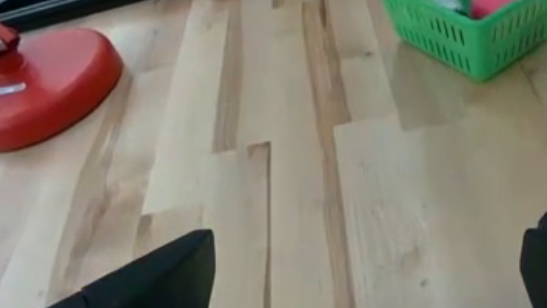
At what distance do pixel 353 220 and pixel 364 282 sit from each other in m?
0.040

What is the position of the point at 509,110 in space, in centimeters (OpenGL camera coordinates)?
(14.7, 2.7, -29.7)

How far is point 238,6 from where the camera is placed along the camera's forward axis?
49.8 cm

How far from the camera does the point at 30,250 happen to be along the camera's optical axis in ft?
1.114

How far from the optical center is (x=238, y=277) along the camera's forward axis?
0.896ft

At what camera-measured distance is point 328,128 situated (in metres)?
0.335

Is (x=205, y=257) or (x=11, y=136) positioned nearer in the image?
(x=205, y=257)

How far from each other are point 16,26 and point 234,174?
40.3 cm

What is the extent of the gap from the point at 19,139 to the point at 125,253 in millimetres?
175

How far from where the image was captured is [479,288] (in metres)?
0.224

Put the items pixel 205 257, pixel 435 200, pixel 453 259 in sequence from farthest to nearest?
pixel 435 200 > pixel 453 259 > pixel 205 257

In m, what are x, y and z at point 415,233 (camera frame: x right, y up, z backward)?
(0.076, -0.042, -0.257)

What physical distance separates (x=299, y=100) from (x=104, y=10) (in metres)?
0.323

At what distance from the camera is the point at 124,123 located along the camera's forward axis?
0.412 meters

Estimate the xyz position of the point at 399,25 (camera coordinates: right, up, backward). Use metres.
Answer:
(0.094, 0.095, -0.363)

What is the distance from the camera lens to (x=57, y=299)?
11.89 inches

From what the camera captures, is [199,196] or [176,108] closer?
[199,196]

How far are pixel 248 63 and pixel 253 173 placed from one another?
12.8 centimetres

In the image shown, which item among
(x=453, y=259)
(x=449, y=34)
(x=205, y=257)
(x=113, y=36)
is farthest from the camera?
(x=113, y=36)

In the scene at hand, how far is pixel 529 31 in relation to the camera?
0.311 metres

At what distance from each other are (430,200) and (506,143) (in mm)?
60

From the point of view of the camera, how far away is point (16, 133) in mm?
420

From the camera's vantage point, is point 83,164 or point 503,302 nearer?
point 503,302
